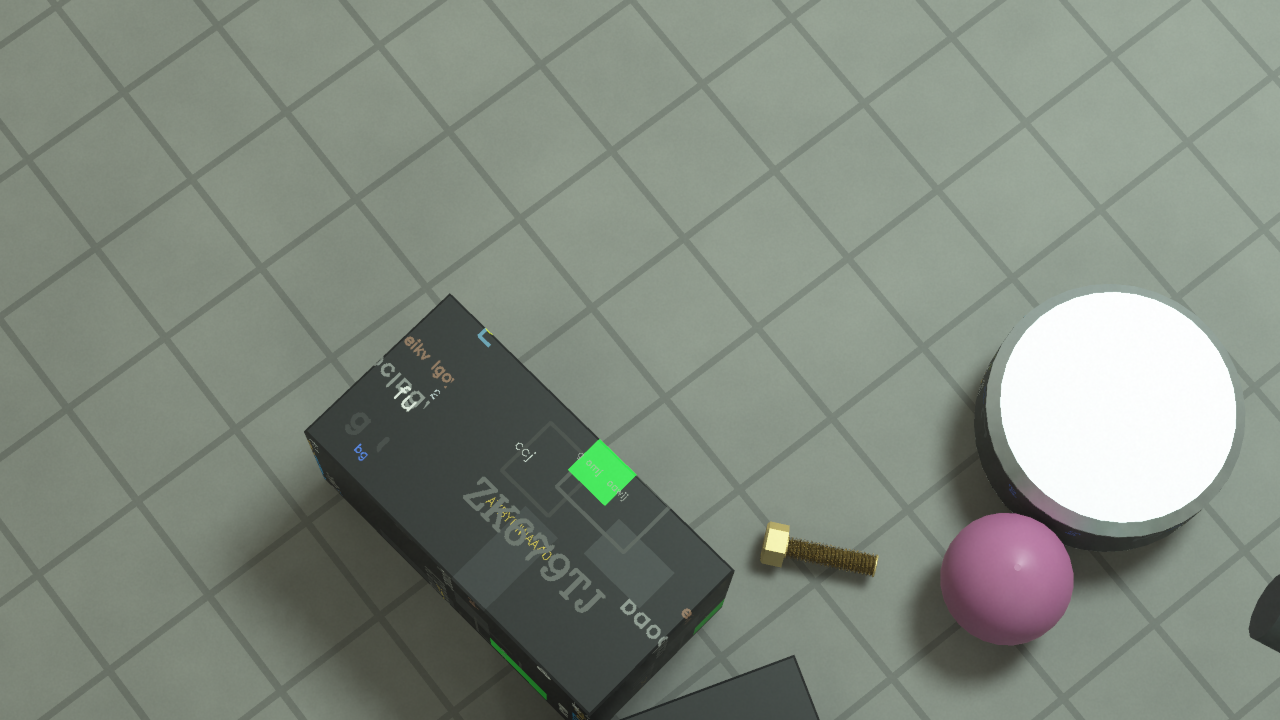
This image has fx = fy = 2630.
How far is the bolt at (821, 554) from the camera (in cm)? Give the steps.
Physical size ≈ 3.8 cm
Opposite edges: (763, 541), (876, 566)
Size in the image = √((876 − 763)² + (566 − 541)²) = 116 px
Depth = focal length × physical size / size in the image = 2630 × 3.8 / 116 = 86.2 cm
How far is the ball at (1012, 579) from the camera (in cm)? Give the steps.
Physical size ≈ 4.2 cm
Opposite edges: (940, 579), (1072, 579)
Size in the image = 1072 − 940 = 132 px
Depth = focal length × physical size / size in the image = 2630 × 4.2 / 132 = 83.7 cm
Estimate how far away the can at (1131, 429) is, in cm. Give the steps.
Physical size ≈ 8.4 cm
Opposite edges: (999, 347), (1221, 486)
Size in the image = √((1221 − 999)² + (486 − 347)²) = 262 px
Depth = focal length × physical size / size in the image = 2630 × 8.4 / 262 = 84.3 cm
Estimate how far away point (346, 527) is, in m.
0.874
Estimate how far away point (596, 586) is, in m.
0.799
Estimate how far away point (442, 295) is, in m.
0.895
